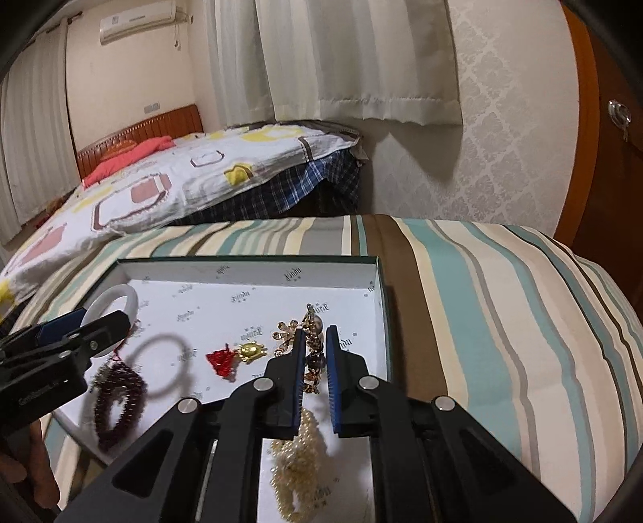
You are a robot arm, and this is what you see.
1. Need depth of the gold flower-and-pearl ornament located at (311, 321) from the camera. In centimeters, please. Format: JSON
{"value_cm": 13.9}
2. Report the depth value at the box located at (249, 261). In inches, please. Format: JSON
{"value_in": 8.9}
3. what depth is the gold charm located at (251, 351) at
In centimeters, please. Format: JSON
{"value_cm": 17.6}
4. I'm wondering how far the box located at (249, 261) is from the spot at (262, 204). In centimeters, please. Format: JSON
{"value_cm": 55.2}
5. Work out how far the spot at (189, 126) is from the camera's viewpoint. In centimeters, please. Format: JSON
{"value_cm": 200.4}
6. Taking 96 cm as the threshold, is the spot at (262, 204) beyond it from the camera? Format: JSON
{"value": false}
